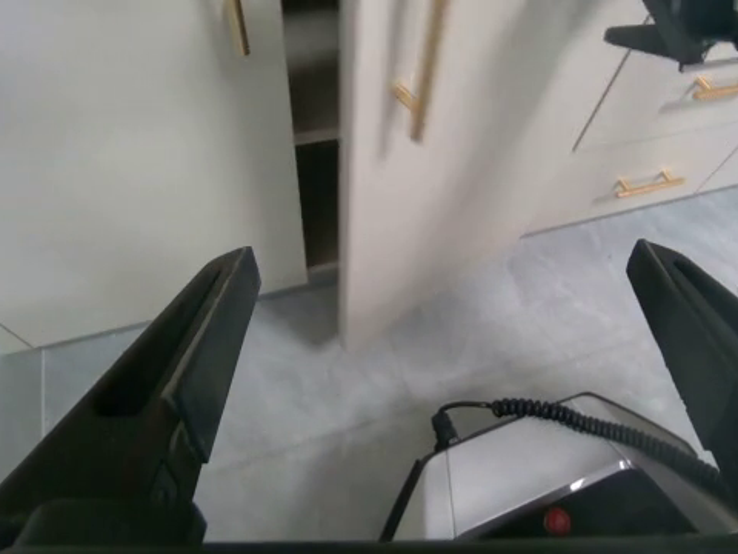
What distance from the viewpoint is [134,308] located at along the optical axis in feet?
2.404

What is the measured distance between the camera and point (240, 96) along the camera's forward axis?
1.584 ft

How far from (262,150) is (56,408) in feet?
1.877

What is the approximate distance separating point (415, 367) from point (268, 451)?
0.282m

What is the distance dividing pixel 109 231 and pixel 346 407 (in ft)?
1.485

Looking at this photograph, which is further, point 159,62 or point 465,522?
point 465,522

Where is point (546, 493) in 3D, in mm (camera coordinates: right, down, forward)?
(216, 262, 585)

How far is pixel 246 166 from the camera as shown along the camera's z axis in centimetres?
56.3

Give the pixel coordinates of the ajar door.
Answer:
(411, 170)

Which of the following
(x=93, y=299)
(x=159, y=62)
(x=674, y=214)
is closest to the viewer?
(x=159, y=62)

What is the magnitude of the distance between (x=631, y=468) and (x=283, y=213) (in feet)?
1.783

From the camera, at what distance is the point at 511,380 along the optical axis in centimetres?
89.1

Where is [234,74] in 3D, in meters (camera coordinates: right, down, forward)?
(-0.119, -0.181, 0.461)

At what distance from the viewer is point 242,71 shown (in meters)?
0.461

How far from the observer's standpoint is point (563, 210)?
0.881m

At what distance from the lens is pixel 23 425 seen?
2.449ft

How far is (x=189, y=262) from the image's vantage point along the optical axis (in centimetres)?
68.3

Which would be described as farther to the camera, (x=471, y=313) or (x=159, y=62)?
(x=471, y=313)
